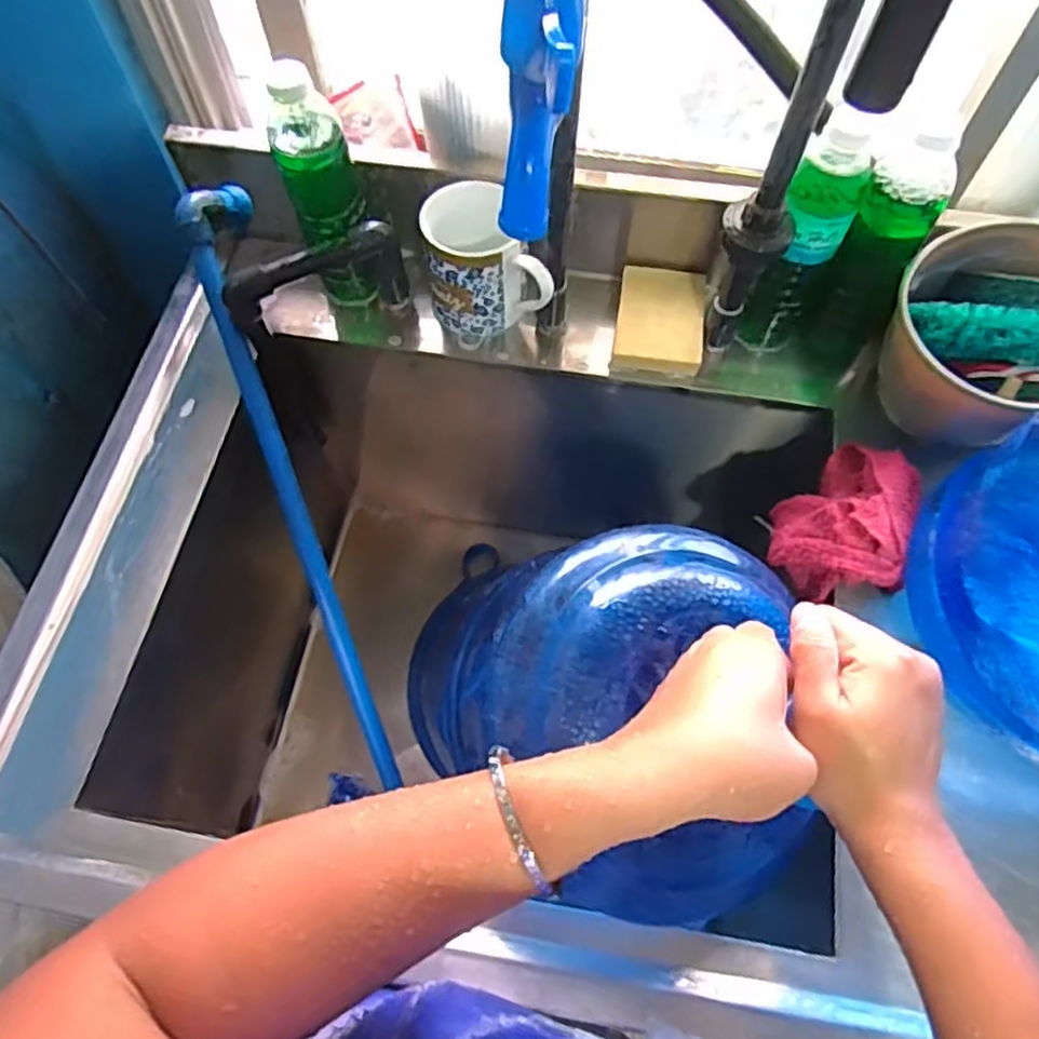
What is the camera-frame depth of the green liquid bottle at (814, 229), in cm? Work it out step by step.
Edge pixels: (855, 111), (759, 351)
Real span parallel to the image plane ≈ 20.7 cm
Apparent span = sqrt((855 - 759)^2 + (351 - 111)^2) = 258 px
Focal length ≈ 730 px
Distance from the camera = focal length * real span / apparent span = 730 * 20.7 / 258 = 58.6 cm
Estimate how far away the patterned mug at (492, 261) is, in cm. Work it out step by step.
Edge pixels: (434, 191), (509, 328)
Real span parallel to the image plane ≈ 13.9 cm
Apparent span = sqrt((509 - 434)^2 + (328 - 191)^2) = 156 px
Distance from the camera = focal length * real span / apparent span = 730 * 13.9 / 156 = 65.0 cm
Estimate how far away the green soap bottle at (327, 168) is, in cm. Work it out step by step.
Edge pixels: (280, 58), (362, 308)
Real span parallel to the image plane ≈ 22.1 cm
Apparent span = sqrt((362 - 280)^2 + (308 - 58)^2) = 263 px
Distance from the camera = focal length * real span / apparent span = 730 * 22.1 / 263 = 61.3 cm
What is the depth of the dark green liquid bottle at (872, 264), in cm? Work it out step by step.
Edge pixels: (940, 123), (831, 375)
Real span parallel to the image plane ≈ 21.8 cm
Apparent span = sqrt((940 - 831)^2 + (375 - 123)^2) = 275 px
Distance from the camera = focal length * real span / apparent span = 730 * 21.8 / 275 = 57.9 cm
